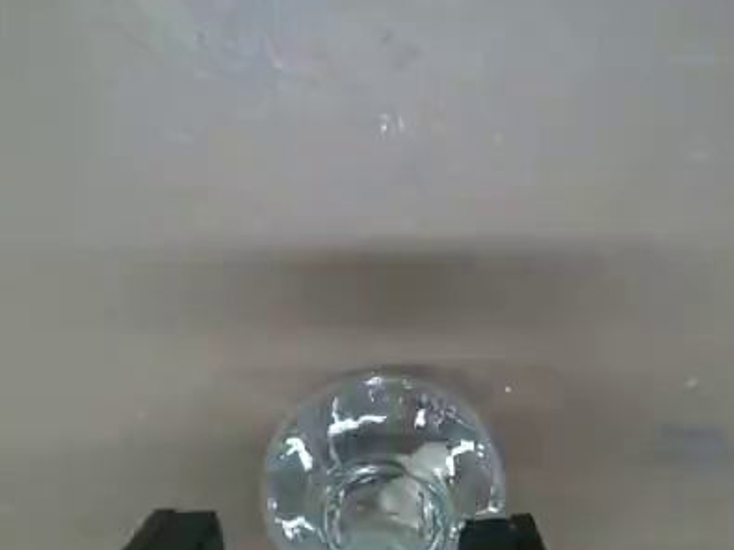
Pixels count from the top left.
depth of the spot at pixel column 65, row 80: 10.0 inches
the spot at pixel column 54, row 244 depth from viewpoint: 10.3 inches
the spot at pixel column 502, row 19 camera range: 9.6 inches
